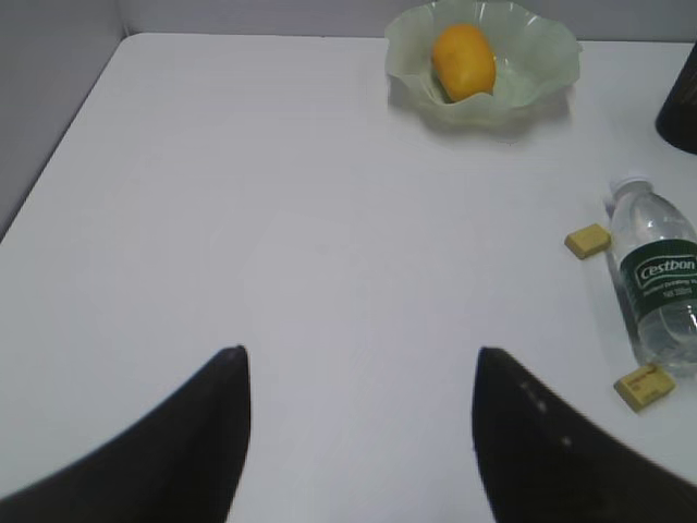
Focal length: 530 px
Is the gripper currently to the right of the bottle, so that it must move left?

no

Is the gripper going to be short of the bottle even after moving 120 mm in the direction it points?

yes

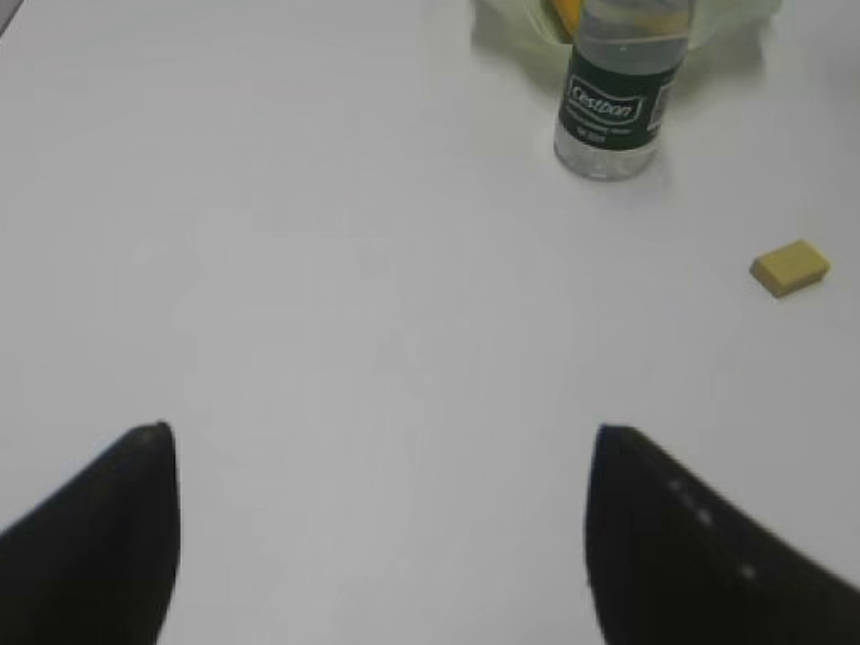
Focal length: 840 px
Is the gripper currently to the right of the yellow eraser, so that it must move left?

no

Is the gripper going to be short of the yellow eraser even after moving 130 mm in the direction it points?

yes

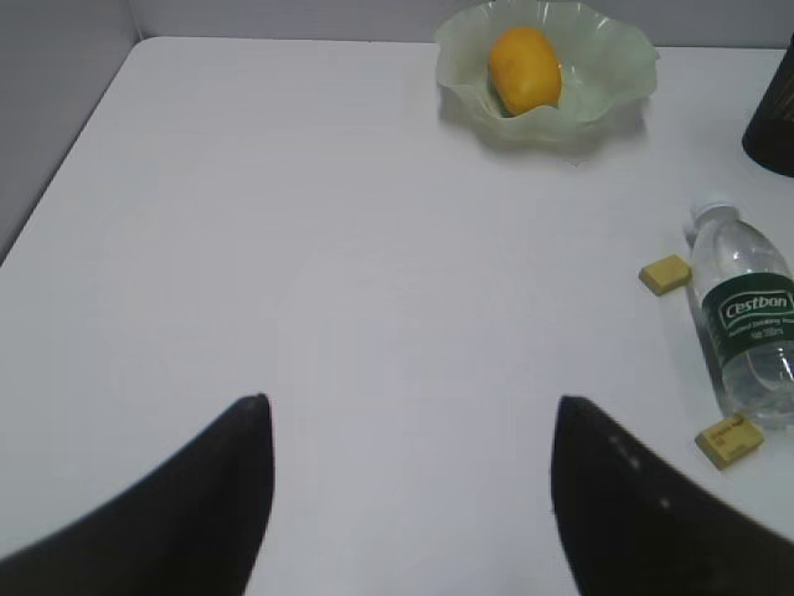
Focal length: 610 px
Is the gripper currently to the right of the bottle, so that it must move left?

no

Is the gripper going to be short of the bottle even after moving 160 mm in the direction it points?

yes

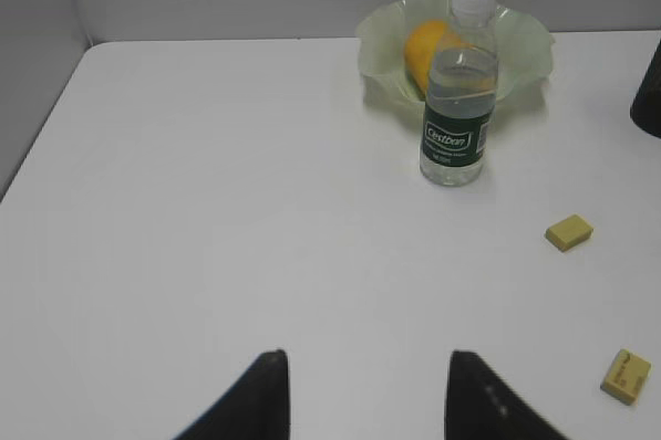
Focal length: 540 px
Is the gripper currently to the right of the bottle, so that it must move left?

no

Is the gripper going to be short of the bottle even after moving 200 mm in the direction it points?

yes

